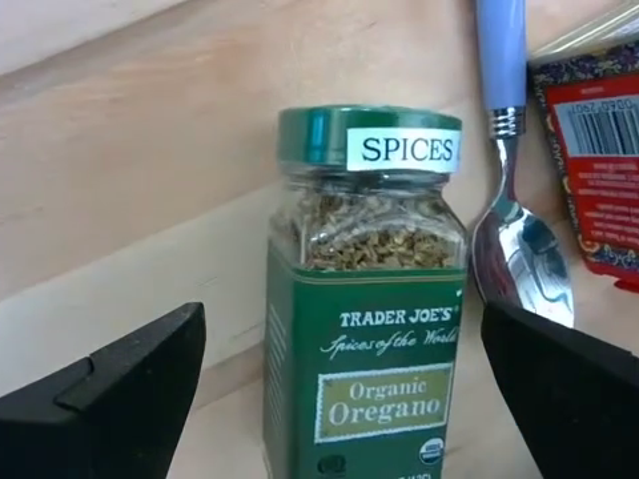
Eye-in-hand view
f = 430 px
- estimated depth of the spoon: 5 inches.
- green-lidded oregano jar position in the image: (368, 306)
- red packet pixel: (635, 160)
